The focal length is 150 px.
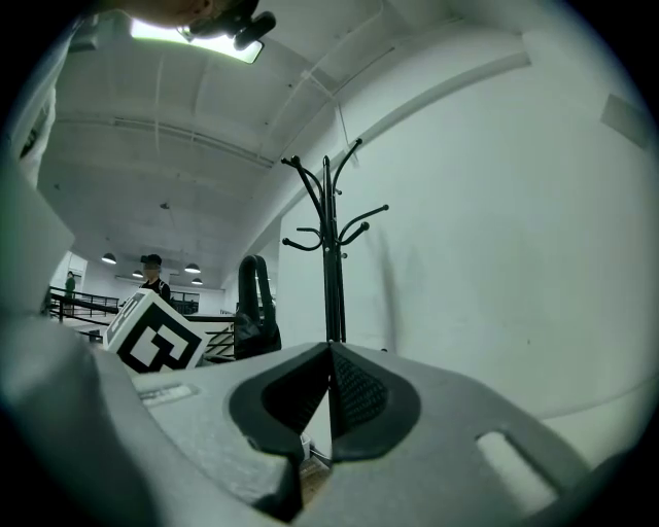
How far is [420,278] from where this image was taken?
1.765ft

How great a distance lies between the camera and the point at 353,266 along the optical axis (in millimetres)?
796

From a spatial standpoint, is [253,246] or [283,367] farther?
[253,246]

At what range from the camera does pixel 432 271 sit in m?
0.506

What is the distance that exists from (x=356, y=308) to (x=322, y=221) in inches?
18.19

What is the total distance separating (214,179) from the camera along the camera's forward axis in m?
2.609

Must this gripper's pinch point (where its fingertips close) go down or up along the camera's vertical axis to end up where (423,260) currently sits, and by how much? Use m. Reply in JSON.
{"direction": "up", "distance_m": 0.059}

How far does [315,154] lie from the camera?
1.266 meters

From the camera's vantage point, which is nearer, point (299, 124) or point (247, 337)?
point (247, 337)

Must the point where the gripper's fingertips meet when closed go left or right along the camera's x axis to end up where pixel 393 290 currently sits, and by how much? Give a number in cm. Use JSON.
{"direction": "right", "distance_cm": 27.0}

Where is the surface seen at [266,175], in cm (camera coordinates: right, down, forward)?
(-122.4, -166.1, 261.1)

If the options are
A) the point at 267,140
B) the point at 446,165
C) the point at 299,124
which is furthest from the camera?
the point at 267,140

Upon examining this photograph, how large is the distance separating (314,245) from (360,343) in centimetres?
71.0

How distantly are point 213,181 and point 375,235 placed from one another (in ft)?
12.144

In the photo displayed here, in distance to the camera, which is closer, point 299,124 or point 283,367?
point 283,367

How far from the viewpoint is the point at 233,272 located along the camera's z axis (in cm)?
429.1

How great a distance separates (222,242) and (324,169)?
6.010m

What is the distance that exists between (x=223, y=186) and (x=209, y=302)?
5.451 m

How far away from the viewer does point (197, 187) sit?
2697mm

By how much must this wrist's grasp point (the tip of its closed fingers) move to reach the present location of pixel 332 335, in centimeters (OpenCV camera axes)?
(1.1, 14.5, 29.4)

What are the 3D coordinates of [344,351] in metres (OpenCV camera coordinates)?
(0.010, 0.062, 0.099)

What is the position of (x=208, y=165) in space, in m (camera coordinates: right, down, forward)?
(-2.342, -1.874, 2.237)

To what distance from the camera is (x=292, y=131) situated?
1.787 meters

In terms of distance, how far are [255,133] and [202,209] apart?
292.4 centimetres

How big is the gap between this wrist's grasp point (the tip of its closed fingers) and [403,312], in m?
0.562

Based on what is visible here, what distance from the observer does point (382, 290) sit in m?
0.651

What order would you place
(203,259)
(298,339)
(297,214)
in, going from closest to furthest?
(298,339) < (297,214) < (203,259)
